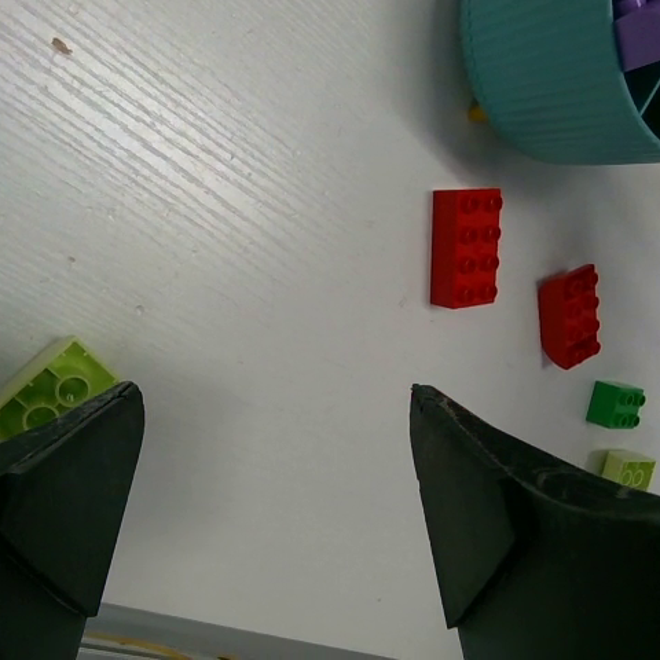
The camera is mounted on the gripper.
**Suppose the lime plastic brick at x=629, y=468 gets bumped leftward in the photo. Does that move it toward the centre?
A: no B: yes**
B: yes

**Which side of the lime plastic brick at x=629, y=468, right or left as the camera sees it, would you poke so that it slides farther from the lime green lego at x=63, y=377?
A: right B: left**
B: left

